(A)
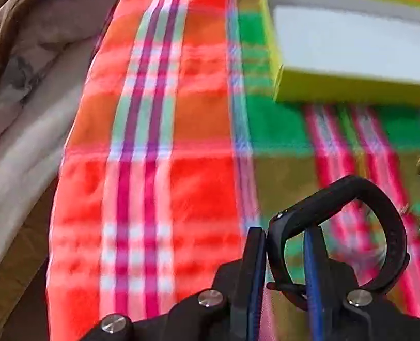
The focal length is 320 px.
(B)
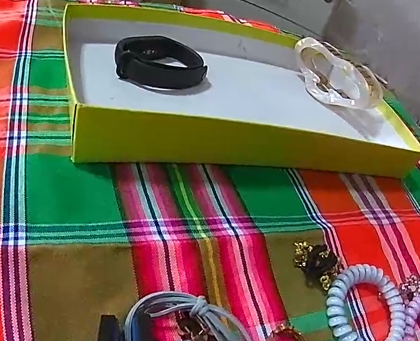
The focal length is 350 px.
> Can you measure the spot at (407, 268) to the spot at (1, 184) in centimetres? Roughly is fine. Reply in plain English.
Straight-line distance, the spot at (407, 268) to the spot at (1, 184): 25 cm.
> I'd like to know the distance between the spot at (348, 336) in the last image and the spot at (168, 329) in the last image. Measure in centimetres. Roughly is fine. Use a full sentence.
distance from the spot at (348, 336) in the last image to the spot at (168, 329) in the last image is roughly 9 cm
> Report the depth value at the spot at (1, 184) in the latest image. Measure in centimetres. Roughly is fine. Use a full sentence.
Seen from the camera, the spot at (1, 184) in the latest image lies at a depth of 14 cm.
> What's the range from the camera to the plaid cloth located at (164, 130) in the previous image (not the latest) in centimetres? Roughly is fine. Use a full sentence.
The estimated depth of the plaid cloth located at (164, 130) in the previous image (not the latest) from the camera is 22 cm.
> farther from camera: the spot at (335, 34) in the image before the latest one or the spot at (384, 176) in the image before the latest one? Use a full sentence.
In terms of distance to the camera, between the spot at (335, 34) in the image before the latest one and the spot at (384, 176) in the image before the latest one the larger belongs to the spot at (335, 34) in the image before the latest one.
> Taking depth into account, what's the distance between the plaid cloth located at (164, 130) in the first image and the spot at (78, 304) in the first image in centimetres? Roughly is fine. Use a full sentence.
The estimated distance from the spot at (78, 304) in the first image to the plaid cloth located at (164, 130) in the first image is 13 cm.
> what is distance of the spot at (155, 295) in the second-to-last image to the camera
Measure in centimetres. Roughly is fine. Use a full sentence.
From the lens, the spot at (155, 295) in the second-to-last image is about 16 cm away.
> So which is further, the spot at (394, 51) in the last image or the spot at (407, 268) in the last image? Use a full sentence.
Seen from the camera, of the spot at (394, 51) in the last image and the spot at (407, 268) in the last image the further one is the spot at (394, 51) in the last image.
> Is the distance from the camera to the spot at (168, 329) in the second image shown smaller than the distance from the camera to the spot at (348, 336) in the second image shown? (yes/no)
Yes.
